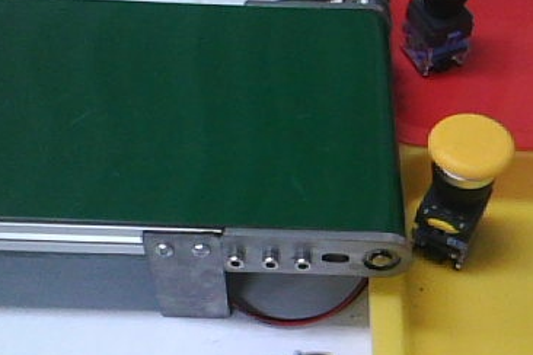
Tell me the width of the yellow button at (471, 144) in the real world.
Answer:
~3.7 centimeters.
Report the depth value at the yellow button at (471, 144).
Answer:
~31.8 centimeters.
